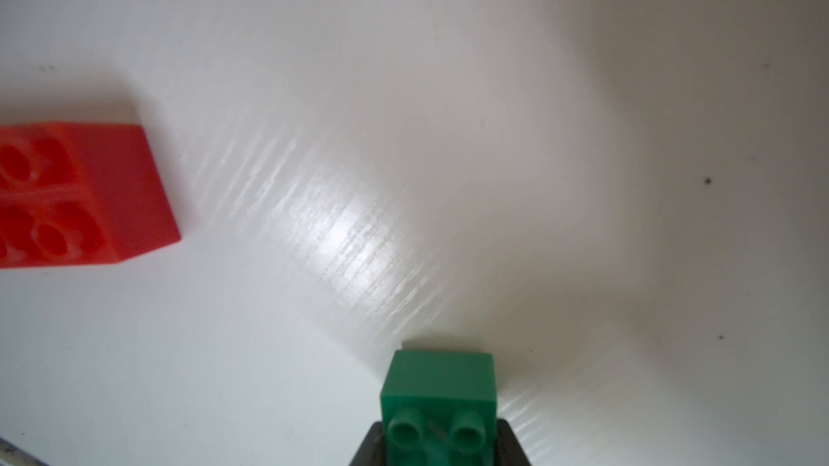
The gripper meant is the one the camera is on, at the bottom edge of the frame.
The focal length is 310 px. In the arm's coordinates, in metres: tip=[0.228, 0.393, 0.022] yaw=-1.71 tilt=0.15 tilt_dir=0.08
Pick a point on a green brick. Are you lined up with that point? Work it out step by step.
Green brick: pixel (439, 387)
Where the gripper would land: (434, 443)
Error right in the picture ≈ 0.002 m
Error up in the picture ≈ 0.023 m
Picture right, in the arm's axes = (cos(yaw), sin(yaw)) = (cos(-1.71), sin(-1.71)) = (-0.139, -0.990)
Picture up, in the arm's axes = (-sin(yaw), cos(yaw)) = (0.990, -0.139)
Move = error right × picture right + error up × picture up = 0.002 × (-0.139, -0.990) + 0.023 × (0.990, -0.139) = (0.022, -0.005) m
Target = tip + move = (0.228, 0.393) + (0.022, -0.005) = (0.250, 0.388) m
Length of the move = √(0.022² + (-0.005)²) = 0.023 m
Lined up (within 0.02 m)? 0.023 ≥ 0.02, so no
